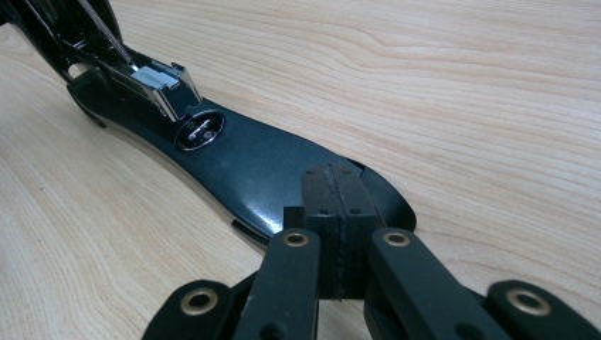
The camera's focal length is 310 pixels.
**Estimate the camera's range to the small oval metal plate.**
That's 15.4 cm.

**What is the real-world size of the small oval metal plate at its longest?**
2.6 cm end to end.

